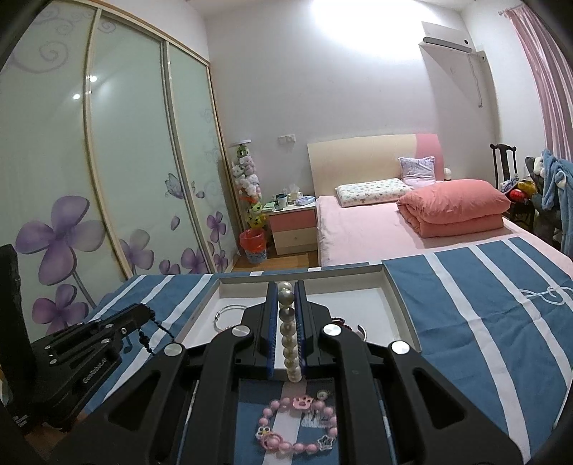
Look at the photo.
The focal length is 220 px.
Give the depth of the surface at 166,203 relative to the camera. Measure in centimetres. Number only. Answer: 131
Measure the surface at 370,270 to the surface at 300,221, straight line. Measure in centimetres. Number only. Answer: 170
Range to the surface at 308,191 (centimetres)? Number only. Answer: 231
Is the surface at 300,221 nearer to the camera than the surface at 138,241, or the other way round? Answer: surface at 138,241
Which has more distance from the camera: the surface at 402,337 or the surface at 370,270? Answer: surface at 370,270
Is the gap between the camera and the surface at 380,152 smaller than 400 cm? Write 1 for yes and 0 for no. Answer: 1
How far apart, point to point, are the surface at 308,191 and the surface at 166,203 (centimetres)? Number only. Answer: 146
Give an estimate of the distance between the surface at 380,152 and the surface at 402,337. Measure in centimetres. Number only. Answer: 215
